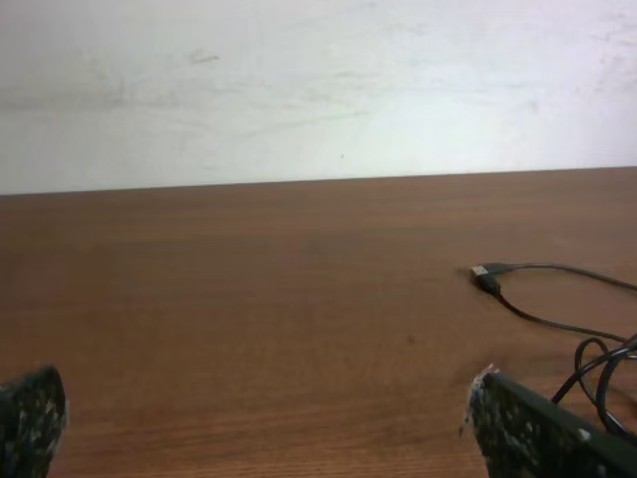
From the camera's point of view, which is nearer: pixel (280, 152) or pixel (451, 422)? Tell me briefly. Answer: That would be pixel (451, 422).
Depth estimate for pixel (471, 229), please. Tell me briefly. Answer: Estimated at 51.9 centimeters.
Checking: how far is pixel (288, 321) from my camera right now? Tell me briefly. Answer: 36.6 centimeters, roughly.
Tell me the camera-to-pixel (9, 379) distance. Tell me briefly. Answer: 29.7 centimeters or so.
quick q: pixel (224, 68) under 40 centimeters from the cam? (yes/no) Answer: No
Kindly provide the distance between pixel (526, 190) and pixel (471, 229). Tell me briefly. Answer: The distance is about 15.5 centimeters.
